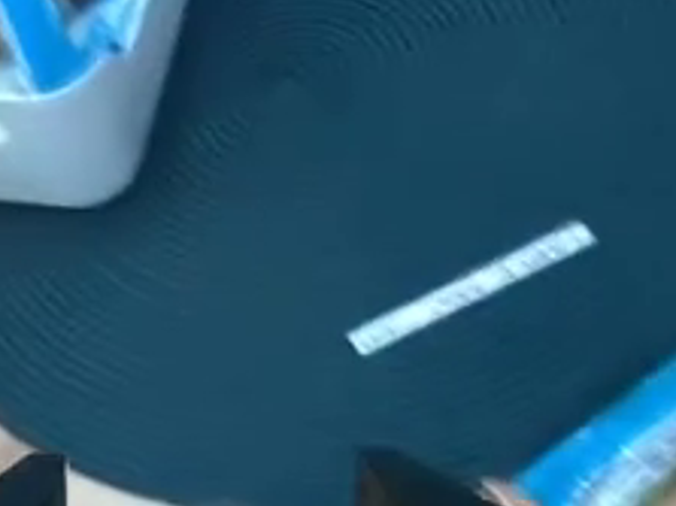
> How far away from the viewer does point 601,19 sit? Use inches. Format: JSON
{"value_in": 17.7}
> How far does point 598,413 lie from the point of view of this shot? Use inches. Format: JSON
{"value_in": 14.1}
> What depth does the camera see point 325,307 at? Use inches. Format: JSON
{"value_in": 15.1}
